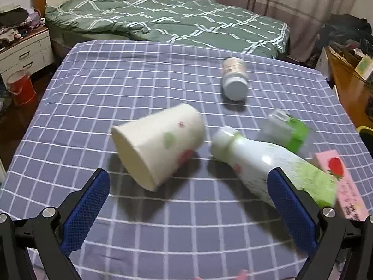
### closer to camera: the small white bottle at pixel (234, 79) or the green label at pixel (297, 135)?
a) the green label b) the small white bottle
a

### Length of the straight line joining the green bed at pixel (169, 17) and the pink carton at pixel (343, 188)?
a) 198.3 cm b) 140.9 cm
b

### check: width of the small white bottle at pixel (234, 79) < 2.1 cm?
a) No b) Yes
a

### How far into the scene is the purple checked tablecloth at pixel (131, 87), counting from the camera?
a) 11.4 cm b) 53.1 cm c) 31.8 cm d) 19.1 cm
c

